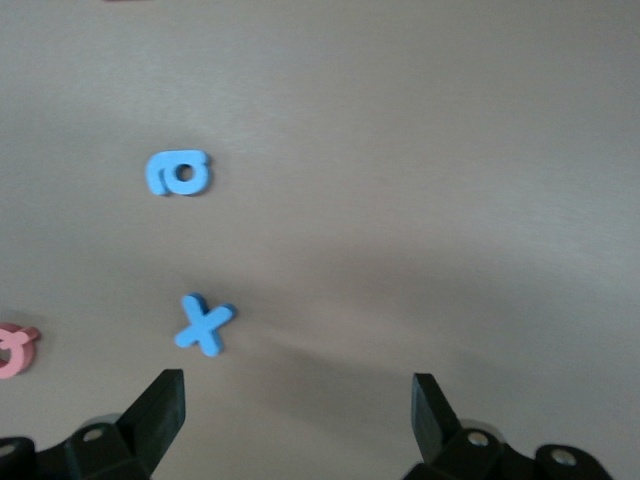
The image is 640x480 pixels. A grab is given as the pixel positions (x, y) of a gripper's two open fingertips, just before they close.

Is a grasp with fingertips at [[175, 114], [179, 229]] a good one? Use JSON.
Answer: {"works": true}

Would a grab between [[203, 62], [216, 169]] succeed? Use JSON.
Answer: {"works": false, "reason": "slips"}

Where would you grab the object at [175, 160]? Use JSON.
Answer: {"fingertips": [[178, 130], [182, 214]]}

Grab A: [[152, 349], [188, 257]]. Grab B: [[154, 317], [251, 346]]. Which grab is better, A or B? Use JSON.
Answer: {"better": "B", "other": "slips"}

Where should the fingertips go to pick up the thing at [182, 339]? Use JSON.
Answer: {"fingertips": [[167, 341], [244, 303]]}

